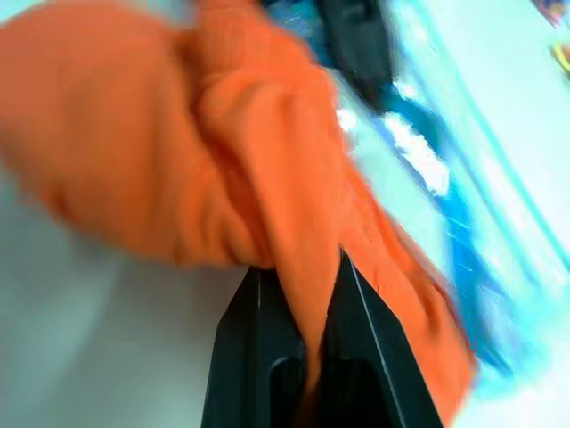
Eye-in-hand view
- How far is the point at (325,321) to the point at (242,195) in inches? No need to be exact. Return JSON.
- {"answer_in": 1}
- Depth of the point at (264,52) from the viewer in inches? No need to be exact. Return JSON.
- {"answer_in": 4}
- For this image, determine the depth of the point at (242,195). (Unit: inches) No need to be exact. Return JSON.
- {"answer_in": 3}
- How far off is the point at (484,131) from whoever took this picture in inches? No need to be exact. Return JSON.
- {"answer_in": 12}
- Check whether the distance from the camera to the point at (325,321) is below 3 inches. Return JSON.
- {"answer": true}
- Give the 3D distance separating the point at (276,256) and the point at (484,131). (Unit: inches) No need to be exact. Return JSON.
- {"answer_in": 12}
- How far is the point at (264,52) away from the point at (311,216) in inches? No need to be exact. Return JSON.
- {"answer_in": 2}
